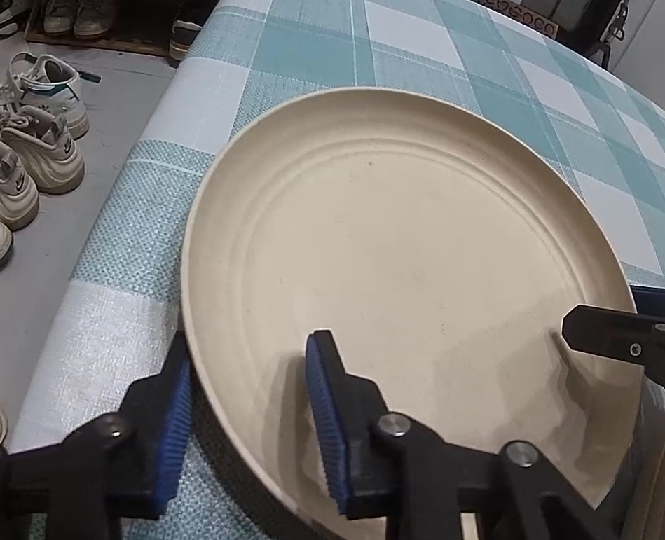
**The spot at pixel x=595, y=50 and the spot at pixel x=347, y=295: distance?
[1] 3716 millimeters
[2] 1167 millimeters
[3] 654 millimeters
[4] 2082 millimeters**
[4] 2082 millimeters

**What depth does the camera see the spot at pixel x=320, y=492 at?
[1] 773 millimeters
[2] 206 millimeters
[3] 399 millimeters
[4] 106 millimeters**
[4] 106 millimeters

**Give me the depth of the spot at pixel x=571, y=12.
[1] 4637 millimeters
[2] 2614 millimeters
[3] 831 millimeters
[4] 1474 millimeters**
[4] 1474 millimeters

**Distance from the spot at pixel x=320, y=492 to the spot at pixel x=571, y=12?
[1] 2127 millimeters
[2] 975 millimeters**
[1] 2127 millimeters

